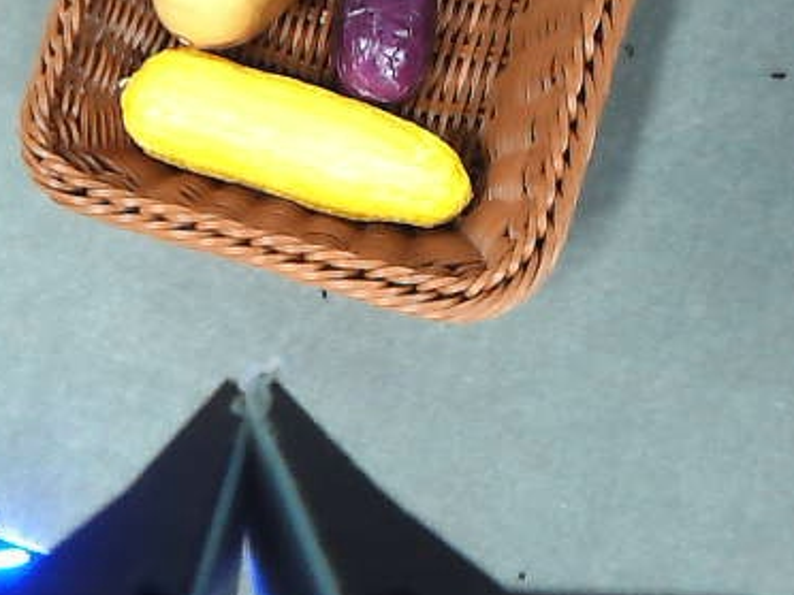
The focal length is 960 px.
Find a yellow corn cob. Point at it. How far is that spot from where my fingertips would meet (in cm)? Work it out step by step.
Where the fingertips would meet: at (261, 399), depth ≈ 13.4 cm
Yellow corn cob: at (284, 137), depth ≈ 33.6 cm
Ahead = object depth - fingertip depth = 33.6 - 13.4 = 20.2 cm
Right of the fingertips ≈ 0.8 cm
Down from the fingertips ≈ -5.3 cm
Straight-line distance = √(ahead² + right² + down²) = √(20.2² + 0.8² + (-5.3)²) = 20.9 cm
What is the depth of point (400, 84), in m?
0.340
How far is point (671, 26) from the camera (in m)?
0.367
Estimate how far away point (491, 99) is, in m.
0.364
